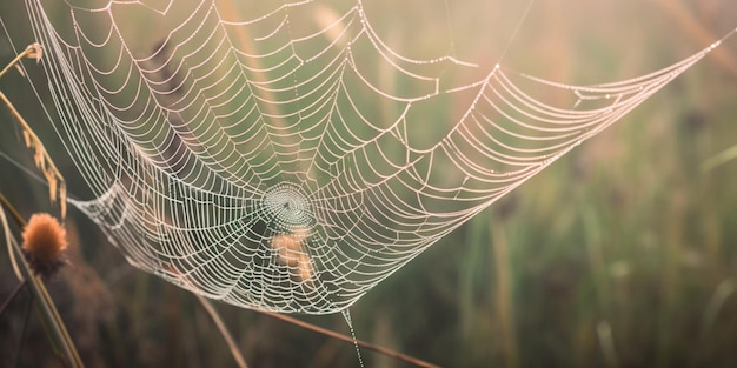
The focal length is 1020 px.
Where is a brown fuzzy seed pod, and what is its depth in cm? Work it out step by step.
Location: (44, 245)
Edge pixels: (41, 213), (47, 278)
Apparent size = sqrt((47 - 41)**2 + (278 - 213)**2) = 65 px
Physical size ~ 2.7 cm
Distance from the camera = focal length * physical size / apparent size = 1020 * 2.7 / 65 = 42.4 cm
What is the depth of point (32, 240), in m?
0.423
